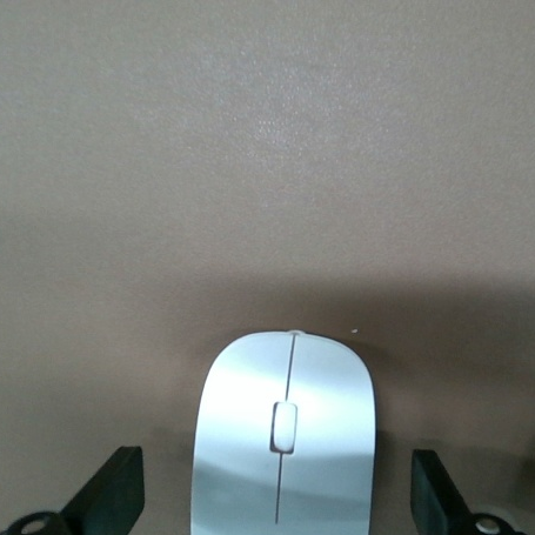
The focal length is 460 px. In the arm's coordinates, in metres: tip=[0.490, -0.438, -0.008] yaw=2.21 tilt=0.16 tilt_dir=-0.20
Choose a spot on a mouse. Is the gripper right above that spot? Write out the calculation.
Mouse: at (286, 437)
Spot straight below the gripper: (278, 459)
Offset right in the image: about 0.006 m
Offset up in the image: about 0.018 m
Image right, in the arm's axes = (cos(yaw), sin(yaw)) = (cos(2.21), sin(2.21)) = (-0.597, 0.803)
Image up, in the arm's axes = (-sin(yaw), cos(yaw)) = (-0.803, -0.597)
Move = offset right * image right + offset up * image up = 0.006 * (-0.597, 0.803) + 0.018 * (-0.803, -0.597) = (-0.018, -0.006) m
New position = tip + move = (0.490, -0.438) + (-0.018, -0.006) = (0.472, -0.444) m
Distance to move = sqrt((-0.018)^2 + (-0.006)^2) = 0.019 m
Lined up (within 0.02 m)? 0.019 < 0.02, so yes
